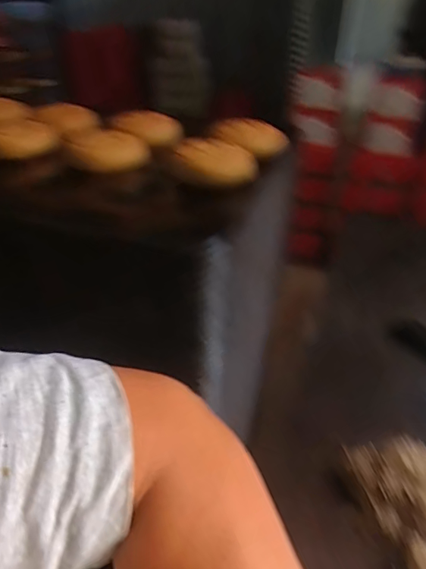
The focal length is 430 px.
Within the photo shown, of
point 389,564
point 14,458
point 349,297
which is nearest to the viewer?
point 14,458

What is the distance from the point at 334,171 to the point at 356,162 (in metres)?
0.120

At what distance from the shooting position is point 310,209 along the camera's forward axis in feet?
7.374

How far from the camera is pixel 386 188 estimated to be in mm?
2300

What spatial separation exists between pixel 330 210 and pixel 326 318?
1.322 m

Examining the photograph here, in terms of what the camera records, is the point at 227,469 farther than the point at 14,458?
Yes

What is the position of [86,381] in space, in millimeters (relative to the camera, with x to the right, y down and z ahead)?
(-56, 43, 192)

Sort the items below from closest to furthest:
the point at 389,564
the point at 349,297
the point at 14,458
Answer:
1. the point at 14,458
2. the point at 389,564
3. the point at 349,297

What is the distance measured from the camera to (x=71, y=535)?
0.162 m

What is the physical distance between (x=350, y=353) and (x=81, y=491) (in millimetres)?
870

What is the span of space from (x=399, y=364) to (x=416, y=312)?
0.821 feet

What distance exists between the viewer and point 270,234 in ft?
1.907

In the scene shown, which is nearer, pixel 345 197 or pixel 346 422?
pixel 346 422

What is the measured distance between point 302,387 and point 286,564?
778mm

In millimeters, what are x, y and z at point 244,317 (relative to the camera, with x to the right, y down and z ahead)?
(44, 46, 596)

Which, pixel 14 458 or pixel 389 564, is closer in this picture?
pixel 14 458

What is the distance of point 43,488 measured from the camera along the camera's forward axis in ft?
0.513

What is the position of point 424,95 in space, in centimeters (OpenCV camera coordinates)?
(102.1, -91.1, 207.5)

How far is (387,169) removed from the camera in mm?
2197

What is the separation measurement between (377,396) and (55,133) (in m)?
0.790

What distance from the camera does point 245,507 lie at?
0.183 m

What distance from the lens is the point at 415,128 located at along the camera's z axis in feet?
7.018

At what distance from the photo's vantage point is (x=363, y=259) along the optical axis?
1235 millimetres
